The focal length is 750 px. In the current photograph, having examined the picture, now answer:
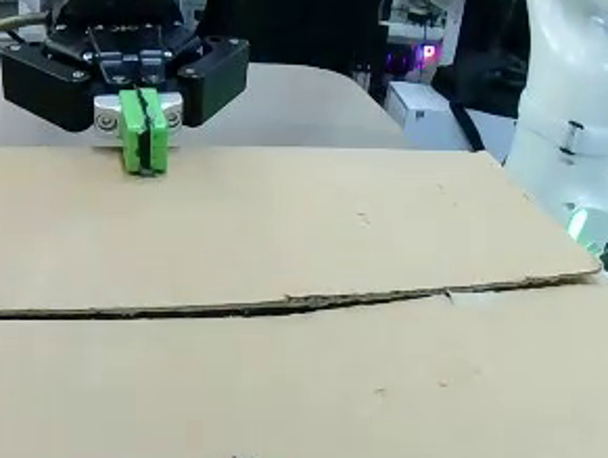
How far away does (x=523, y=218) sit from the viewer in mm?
307

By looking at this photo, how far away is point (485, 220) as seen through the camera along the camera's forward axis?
299 millimetres

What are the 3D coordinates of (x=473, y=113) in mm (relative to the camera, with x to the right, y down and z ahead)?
(488, -335, 2126)

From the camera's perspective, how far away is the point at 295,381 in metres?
0.199

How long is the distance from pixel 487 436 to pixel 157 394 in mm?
88

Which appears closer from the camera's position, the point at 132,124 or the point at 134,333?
the point at 134,333

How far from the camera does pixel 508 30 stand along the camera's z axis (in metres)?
2.317

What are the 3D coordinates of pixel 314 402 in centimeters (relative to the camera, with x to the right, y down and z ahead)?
(0.3, 4.5, 19.4)

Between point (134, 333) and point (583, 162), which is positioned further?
point (583, 162)

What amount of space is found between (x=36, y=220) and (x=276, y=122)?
440mm

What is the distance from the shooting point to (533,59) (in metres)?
0.724

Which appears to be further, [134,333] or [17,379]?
[134,333]

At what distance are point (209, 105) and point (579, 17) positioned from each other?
1.555 ft

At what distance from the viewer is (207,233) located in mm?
261

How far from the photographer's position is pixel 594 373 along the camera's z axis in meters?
0.221

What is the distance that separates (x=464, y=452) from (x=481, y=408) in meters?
0.019

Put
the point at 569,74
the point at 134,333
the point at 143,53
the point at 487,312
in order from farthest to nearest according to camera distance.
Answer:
1. the point at 569,74
2. the point at 143,53
3. the point at 487,312
4. the point at 134,333

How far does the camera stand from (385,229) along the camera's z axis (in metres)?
0.281

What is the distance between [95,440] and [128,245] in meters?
0.089

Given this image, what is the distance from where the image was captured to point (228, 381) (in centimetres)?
19.5

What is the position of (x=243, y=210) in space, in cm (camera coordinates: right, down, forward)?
(-2.2, -0.7, 27.9)

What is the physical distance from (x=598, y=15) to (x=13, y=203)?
23.70 inches

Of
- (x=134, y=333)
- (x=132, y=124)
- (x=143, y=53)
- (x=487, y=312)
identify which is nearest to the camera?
(x=134, y=333)
